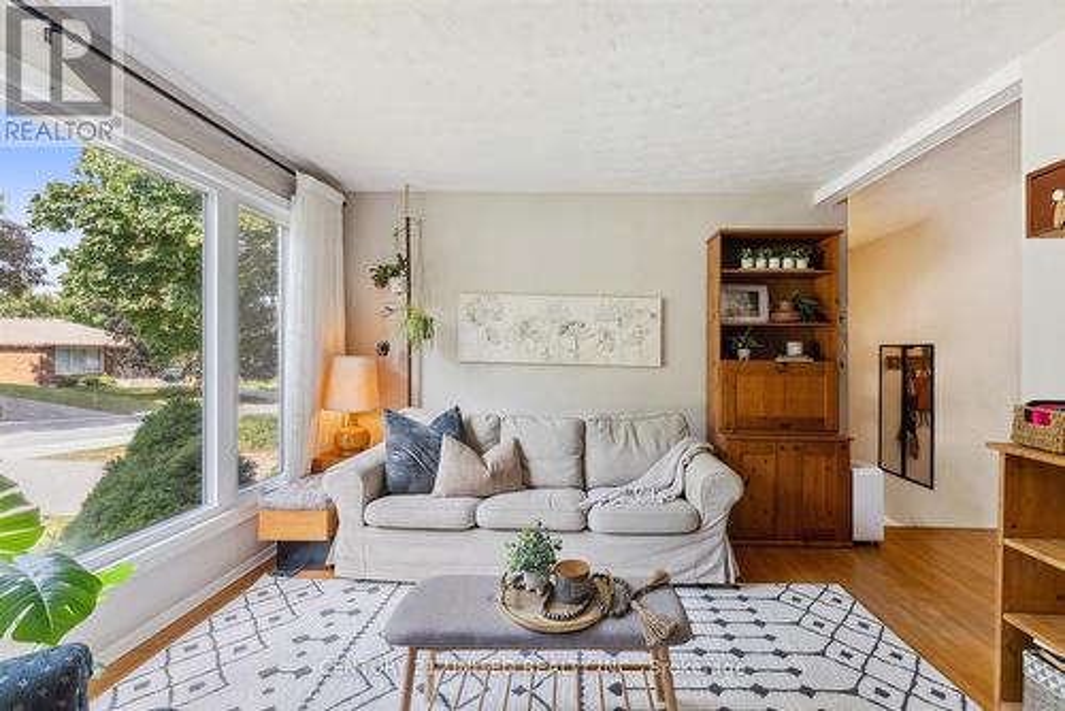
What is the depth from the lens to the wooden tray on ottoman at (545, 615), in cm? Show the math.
Opposite edges: (498, 605), (613, 600)
Actual size parallel to the image plane ≈ 38.9 cm
Size in the image = √((613 - 498)² + (605 - 600)²) = 115 px
Focal length ≈ 480 px
Depth = focal length × actual size / size in the image = 480 × 38.9 / 115 = 162.4 cm
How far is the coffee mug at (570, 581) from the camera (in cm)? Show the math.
Opposite edges: (572, 559), (572, 604)
Actual size parallel to the image plane ≈ 16.0 cm
Size in the image = 604 - 559 = 45 px
Depth = focal length × actual size / size in the image = 480 × 16.0 / 45 = 170.7 cm
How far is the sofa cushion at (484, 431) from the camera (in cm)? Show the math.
Opposite edges: (480, 413), (480, 454)
Actual size parallel to the image plane ≈ 29.3 cm
Size in the image = 454 - 413 = 41 px
Depth = focal length × actual size / size in the image = 480 × 29.3 / 41 = 343.0 cm
